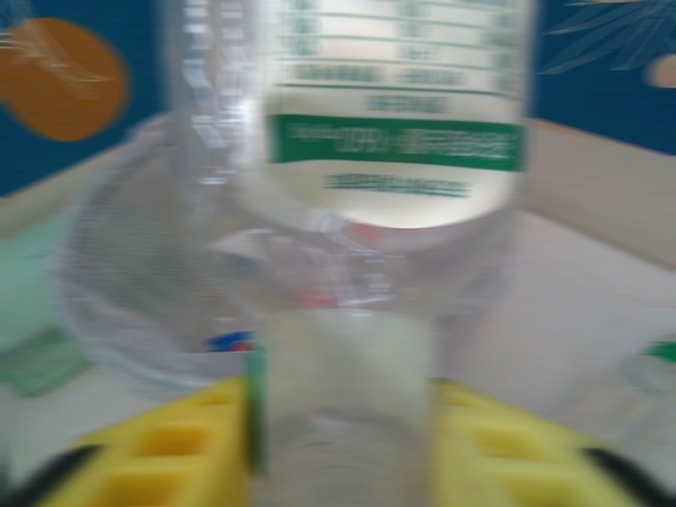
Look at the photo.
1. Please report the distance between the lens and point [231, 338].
~0.342 m
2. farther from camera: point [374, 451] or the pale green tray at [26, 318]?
The pale green tray at [26, 318]
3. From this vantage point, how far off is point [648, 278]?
~0.508 m
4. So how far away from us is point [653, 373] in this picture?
~0.417 m
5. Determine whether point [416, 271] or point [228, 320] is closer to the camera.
Point [416, 271]
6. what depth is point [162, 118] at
~0.302 m
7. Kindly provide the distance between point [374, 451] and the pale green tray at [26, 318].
~0.523 m
